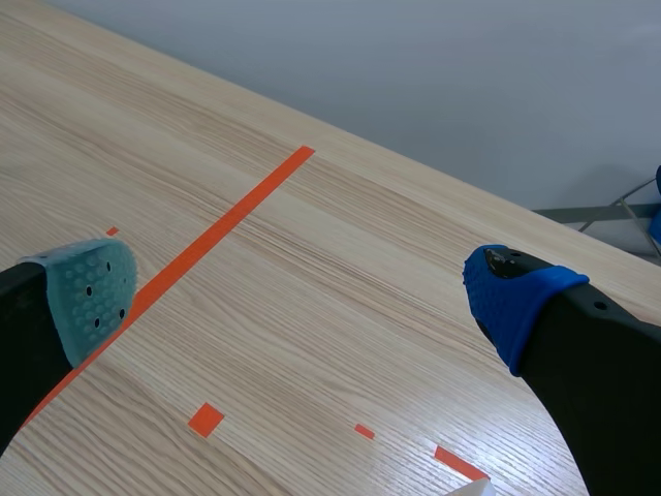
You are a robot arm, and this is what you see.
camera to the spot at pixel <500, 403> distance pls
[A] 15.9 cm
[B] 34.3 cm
[B] 34.3 cm

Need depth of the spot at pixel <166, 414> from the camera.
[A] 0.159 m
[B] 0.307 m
[B] 0.307 m

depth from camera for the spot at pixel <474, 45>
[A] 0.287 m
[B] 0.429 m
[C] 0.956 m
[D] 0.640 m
[C] 0.956 m

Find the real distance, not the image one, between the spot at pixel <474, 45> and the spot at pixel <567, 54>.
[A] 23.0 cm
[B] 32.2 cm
[A] 23.0 cm

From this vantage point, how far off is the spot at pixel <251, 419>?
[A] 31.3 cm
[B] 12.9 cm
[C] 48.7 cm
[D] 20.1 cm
[A] 31.3 cm

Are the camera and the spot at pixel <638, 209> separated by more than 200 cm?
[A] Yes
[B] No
[B] No

